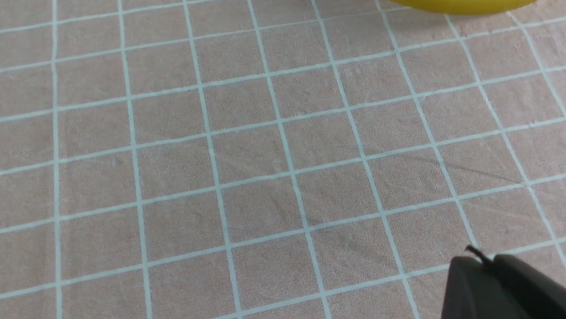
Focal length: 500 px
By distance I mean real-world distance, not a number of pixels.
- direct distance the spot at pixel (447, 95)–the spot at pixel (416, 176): 69 mm.
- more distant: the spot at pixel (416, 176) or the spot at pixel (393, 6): The spot at pixel (393, 6).
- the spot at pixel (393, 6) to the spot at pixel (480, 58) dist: 76 mm.
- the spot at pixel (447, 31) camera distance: 368 mm.
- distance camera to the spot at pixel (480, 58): 354 mm.
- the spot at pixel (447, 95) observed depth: 341 mm.
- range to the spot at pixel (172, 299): 277 mm.
